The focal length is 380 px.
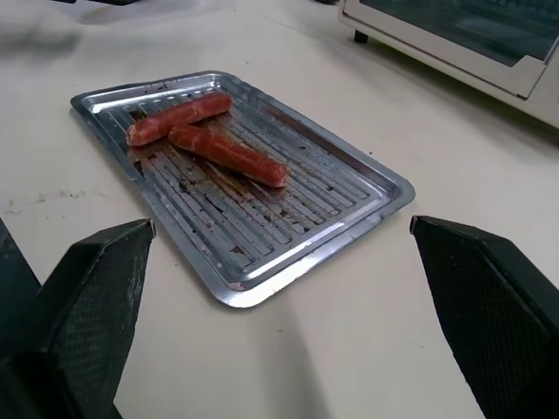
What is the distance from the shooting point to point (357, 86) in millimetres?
388

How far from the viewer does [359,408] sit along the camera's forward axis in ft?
0.46

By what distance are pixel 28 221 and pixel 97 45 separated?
0.28m

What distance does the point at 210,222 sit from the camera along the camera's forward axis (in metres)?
0.21

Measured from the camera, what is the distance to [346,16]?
1.555 ft

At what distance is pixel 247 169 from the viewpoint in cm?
23.3

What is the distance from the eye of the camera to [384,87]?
393mm

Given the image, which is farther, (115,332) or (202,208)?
(202,208)

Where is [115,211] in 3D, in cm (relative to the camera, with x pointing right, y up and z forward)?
(-9.3, -0.1, 21.0)

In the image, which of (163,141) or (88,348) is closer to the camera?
(88,348)

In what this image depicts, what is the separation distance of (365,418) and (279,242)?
93mm

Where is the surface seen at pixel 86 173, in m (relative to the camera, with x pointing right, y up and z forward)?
(-0.122, 0.023, 0.233)

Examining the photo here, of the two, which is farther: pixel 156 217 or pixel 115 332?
pixel 156 217

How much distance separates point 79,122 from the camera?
275mm

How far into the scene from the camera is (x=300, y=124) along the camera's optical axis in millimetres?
292

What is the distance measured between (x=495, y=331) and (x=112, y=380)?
0.240ft

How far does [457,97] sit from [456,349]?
376 mm

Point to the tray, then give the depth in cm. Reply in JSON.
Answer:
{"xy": [351, 196], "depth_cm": 23.6}
